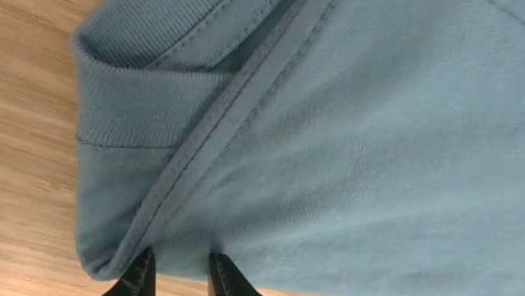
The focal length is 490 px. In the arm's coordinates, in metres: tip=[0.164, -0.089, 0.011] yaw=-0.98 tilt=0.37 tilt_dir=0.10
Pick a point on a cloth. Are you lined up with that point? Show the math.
Cloth: pixel (334, 98)
Spot straight below the gripper: (183, 263)
Offset right in the picture ≈ 0.040 m
Offset up in the picture ≈ 0.051 m
Picture right, in the arm's axes = (cos(yaw), sin(yaw)) = (cos(-0.98), sin(-0.98)) = (0.557, -0.830)
Picture up, in the arm's axes = (-sin(yaw), cos(yaw)) = (0.830, 0.557)
Move = offset right × picture right + offset up × picture up = 0.040 × (0.557, -0.830) + 0.051 × (0.830, 0.557) = (0.065, -0.005) m
New position = tip + move = (0.164, -0.089) + (0.065, -0.005) = (0.229, -0.094) m
Length of the move = √(0.065² + (-0.005)²) = 0.065 m
Lined up (within 0.02 m)? 0.065 ≥ 0.02, so no
